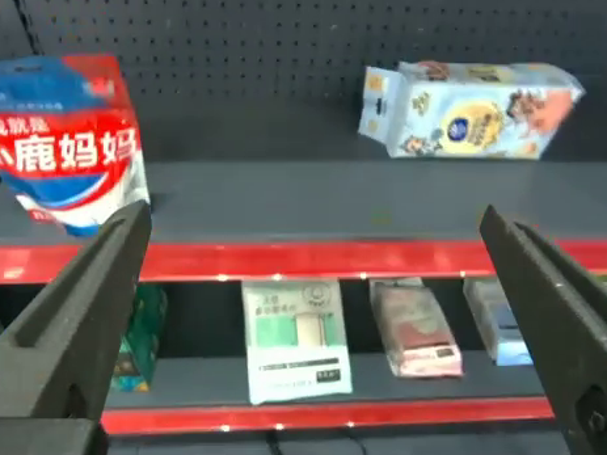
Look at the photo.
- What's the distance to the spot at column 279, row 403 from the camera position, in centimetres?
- 74.1 centimetres
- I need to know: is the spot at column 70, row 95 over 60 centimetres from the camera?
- No
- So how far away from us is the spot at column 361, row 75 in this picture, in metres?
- 0.661 metres
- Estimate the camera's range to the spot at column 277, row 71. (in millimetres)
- 645 millimetres
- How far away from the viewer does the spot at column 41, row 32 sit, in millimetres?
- 587 millimetres
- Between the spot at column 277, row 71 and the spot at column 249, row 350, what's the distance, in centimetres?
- 46.3 centimetres
